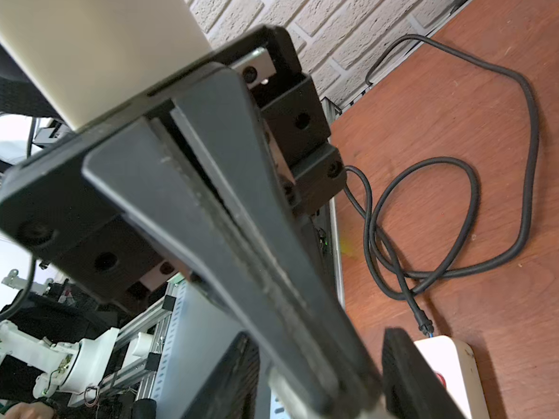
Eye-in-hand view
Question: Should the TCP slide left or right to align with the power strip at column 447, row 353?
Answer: Looks like right.

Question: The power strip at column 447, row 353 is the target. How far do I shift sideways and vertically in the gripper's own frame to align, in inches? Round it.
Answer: You'd move 4 inches right and 6 inches down.

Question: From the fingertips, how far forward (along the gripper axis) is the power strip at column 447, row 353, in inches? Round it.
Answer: Something like 4 inches.

